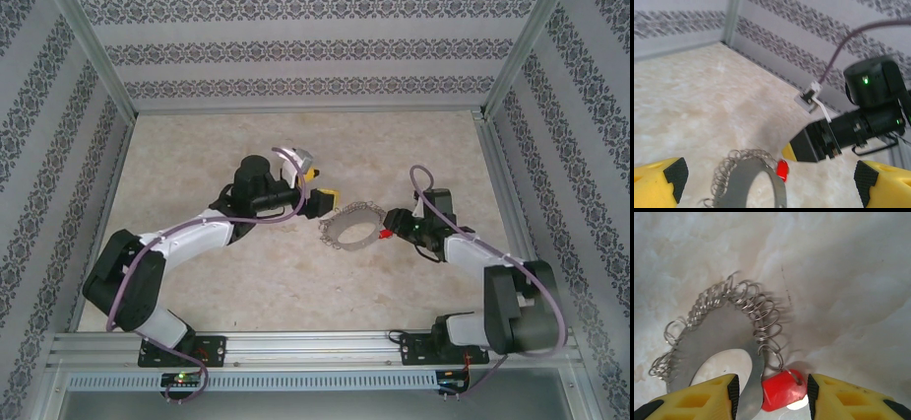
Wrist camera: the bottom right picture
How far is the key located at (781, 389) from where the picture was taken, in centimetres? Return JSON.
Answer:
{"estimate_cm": 12.2}
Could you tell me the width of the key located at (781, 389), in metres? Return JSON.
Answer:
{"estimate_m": 0.022}
